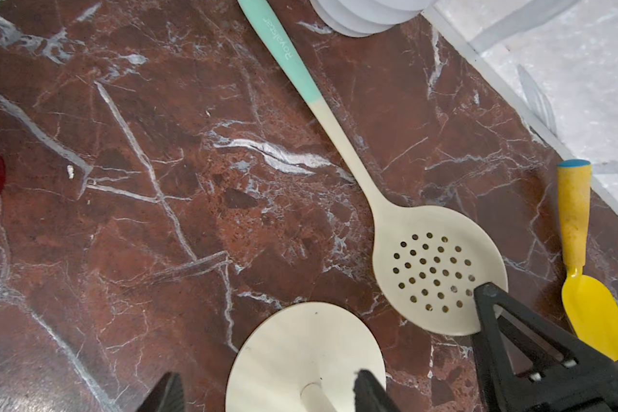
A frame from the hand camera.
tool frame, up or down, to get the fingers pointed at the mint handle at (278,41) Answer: up
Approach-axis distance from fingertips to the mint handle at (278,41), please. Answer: 22.7 cm
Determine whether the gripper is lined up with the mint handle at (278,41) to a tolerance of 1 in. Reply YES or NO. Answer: NO
